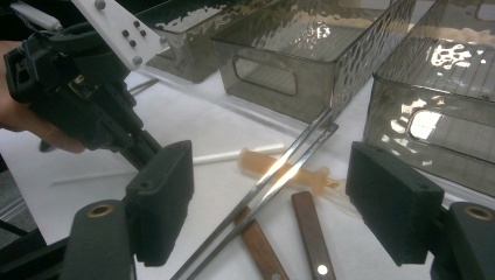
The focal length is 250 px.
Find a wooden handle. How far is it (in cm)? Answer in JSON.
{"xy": [305, 209], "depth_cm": 19.2}
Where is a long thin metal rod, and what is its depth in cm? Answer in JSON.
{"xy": [325, 113], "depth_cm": 24.6}
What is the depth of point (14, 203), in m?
1.095
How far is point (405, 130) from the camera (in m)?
0.196
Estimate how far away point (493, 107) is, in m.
0.151
